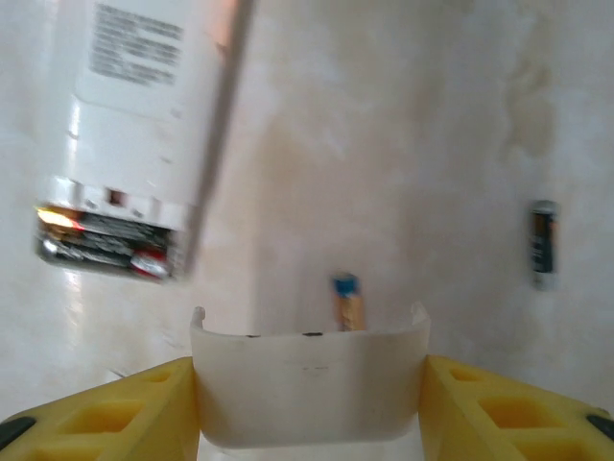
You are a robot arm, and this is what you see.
(1) Estimate the distance from the camera to the small white cover near [307, 384].
A) 8.1 centimeters
B) 5.7 centimeters
Solution: A
(2) Distance from camera: which is greater, the orange battery near [346, 301] or the point at [597, 213]?
A) the point at [597, 213]
B) the orange battery near [346, 301]
Solution: A
(3) Range to the point at [507, 49]?
A) 16.1 centimeters
B) 28.7 centimeters
C) 51.2 centimeters
Solution: A
(4) If I'm looking through this camera, how far away is the point at [271, 56]?
A) 28.8 centimeters
B) 14.5 centimeters
C) 7.2 centimeters
D) 3.6 centimeters
Solution: B
(5) The point at [597, 213] is how far from the point at [479, 215]?
A) 4.4 centimeters
B) 6.5 centimeters
Solution: B
(6) As seen in the photo, which lies farther from the camera: the point at [442, 225] or the point at [192, 365]?
A) the point at [192, 365]
B) the point at [442, 225]
Solution: B
(7) I'd like the distance from the camera to the point at [479, 215].
A) 7.9 centimeters
B) 17.3 centimeters
Solution: B
(8) Camera distance of the point at [30, 249]?
A) 14.2 centimeters
B) 4.8 centimeters
C) 2.8 centimeters
D) 8.2 centimeters
Solution: A
